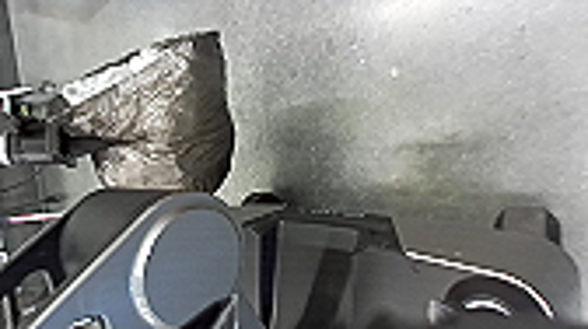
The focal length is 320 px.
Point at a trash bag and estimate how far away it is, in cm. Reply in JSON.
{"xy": [148, 103], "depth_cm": 51.6}
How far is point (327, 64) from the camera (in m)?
0.738
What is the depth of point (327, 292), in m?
0.527
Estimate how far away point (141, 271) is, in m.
0.243
